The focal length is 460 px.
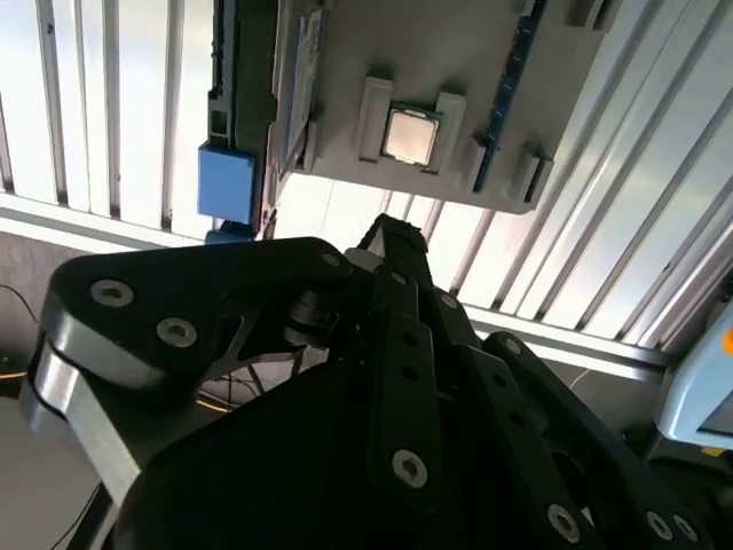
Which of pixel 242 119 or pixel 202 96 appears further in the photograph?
pixel 202 96

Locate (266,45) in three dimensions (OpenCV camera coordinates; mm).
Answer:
(-32, -74, 147)

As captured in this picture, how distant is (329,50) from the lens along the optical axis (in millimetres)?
279

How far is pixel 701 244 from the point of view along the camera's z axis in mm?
352

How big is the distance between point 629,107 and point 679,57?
3.8 cm

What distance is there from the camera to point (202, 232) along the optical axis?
0.361 m

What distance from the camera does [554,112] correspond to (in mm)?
296

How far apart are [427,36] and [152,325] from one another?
26.3cm

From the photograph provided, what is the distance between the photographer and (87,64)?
0.297 m

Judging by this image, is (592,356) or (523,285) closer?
(523,285)

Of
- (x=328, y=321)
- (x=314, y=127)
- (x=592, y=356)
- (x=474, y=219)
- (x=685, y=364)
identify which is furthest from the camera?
(x=592, y=356)

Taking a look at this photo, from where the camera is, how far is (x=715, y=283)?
369 mm

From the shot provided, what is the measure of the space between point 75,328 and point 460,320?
0.088 m

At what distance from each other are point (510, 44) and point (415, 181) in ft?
0.339

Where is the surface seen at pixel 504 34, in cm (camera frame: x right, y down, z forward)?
(8.5, -14.3, 27.2)

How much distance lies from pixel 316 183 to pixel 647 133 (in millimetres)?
234

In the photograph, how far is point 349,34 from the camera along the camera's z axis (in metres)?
0.274

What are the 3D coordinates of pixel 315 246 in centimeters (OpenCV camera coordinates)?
(-1.2, -0.6, 11.3)

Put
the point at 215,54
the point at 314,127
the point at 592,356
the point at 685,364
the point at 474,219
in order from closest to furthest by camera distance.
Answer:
the point at 215,54
the point at 314,127
the point at 474,219
the point at 685,364
the point at 592,356

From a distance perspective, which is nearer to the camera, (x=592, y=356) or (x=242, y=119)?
(x=242, y=119)

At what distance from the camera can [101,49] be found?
292mm

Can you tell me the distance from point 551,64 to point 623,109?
0.065 m

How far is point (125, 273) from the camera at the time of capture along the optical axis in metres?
0.078
